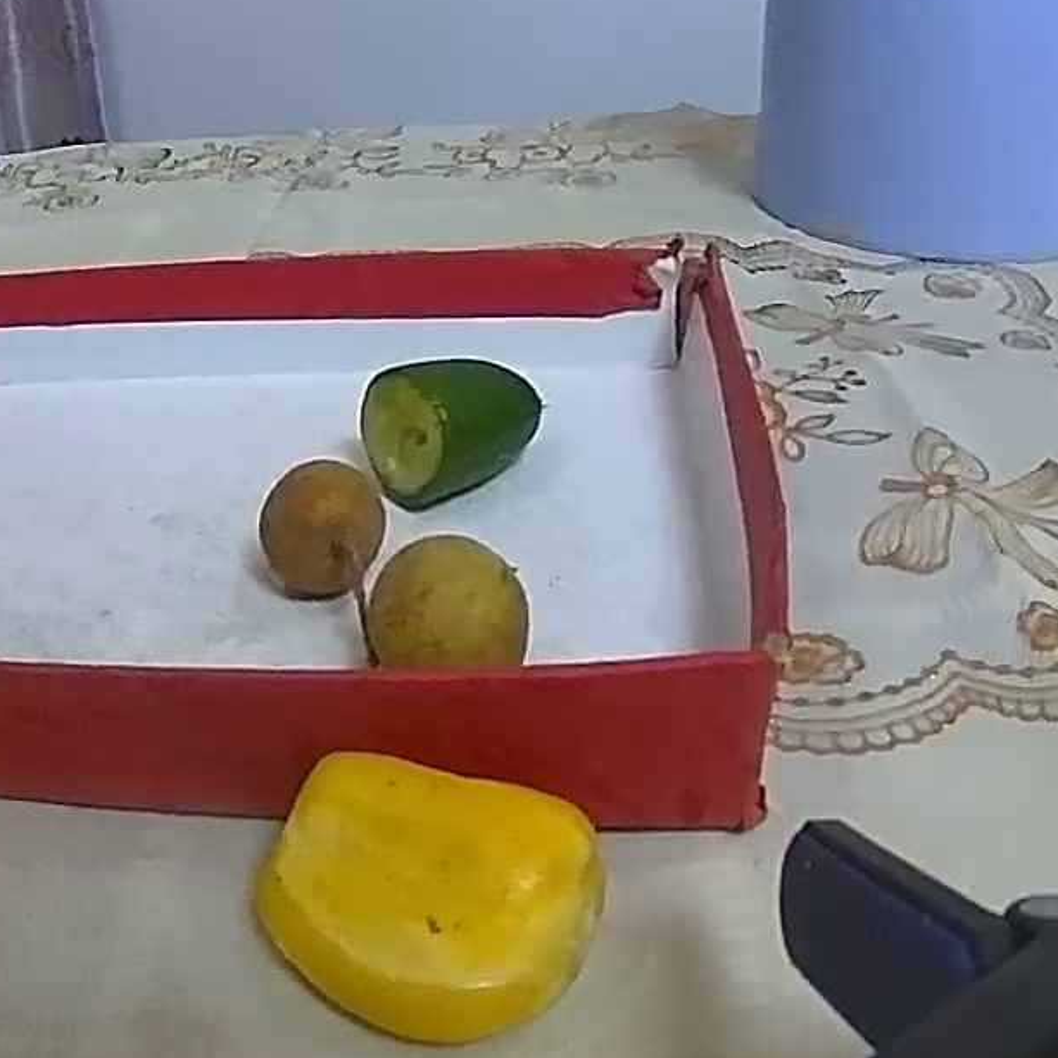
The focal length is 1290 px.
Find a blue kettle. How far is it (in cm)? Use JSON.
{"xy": [946, 71], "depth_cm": 41.2}
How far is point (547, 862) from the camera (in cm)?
16.5
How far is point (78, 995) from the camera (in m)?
0.176
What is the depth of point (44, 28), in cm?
134.5
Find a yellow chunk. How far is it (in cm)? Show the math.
Location: (439, 905)
Endpoints: (393, 1035), (458, 777)
Apparent span = √((458 - 393)² + (1035 - 777)²) = 266 px
Real span ≈ 3.7 cm
Depth = focal length × real span / apparent span = 1290 × 3.7 / 266 = 17.9 cm
